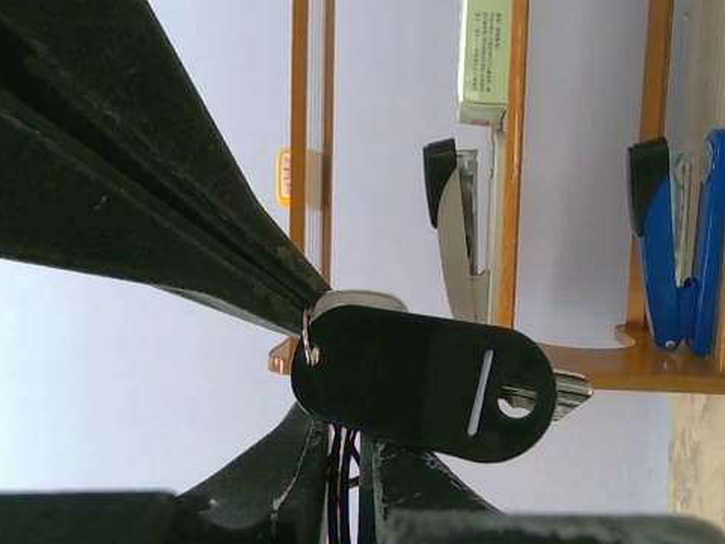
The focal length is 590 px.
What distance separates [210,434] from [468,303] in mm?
311

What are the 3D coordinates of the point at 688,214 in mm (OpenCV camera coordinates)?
(223, -39, 394)

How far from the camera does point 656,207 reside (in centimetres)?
39.5

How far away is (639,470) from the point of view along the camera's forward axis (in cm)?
52.2

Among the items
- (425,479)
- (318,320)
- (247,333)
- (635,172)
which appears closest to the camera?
(425,479)

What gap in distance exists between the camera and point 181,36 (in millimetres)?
591

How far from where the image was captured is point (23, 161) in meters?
0.080

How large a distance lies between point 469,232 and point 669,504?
29.0cm

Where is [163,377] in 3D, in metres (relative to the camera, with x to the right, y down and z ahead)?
(-0.201, 0.107, 0.595)

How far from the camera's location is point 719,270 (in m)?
0.384

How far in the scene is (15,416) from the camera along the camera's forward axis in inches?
24.41

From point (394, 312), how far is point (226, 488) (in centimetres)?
4.1

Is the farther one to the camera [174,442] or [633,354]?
[174,442]

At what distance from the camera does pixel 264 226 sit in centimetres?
10.8

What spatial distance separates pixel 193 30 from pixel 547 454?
0.533 metres

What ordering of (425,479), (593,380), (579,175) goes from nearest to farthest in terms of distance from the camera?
(425,479) → (593,380) → (579,175)

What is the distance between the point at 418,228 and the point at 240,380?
0.755 feet

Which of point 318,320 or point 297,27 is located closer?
point 318,320

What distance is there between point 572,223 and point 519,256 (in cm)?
5.7

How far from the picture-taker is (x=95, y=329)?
60.6 cm

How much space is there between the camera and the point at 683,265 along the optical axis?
397 mm

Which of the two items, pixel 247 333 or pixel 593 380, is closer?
pixel 593 380

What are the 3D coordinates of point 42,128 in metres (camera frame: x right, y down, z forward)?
(-0.044, -0.020, 0.082)
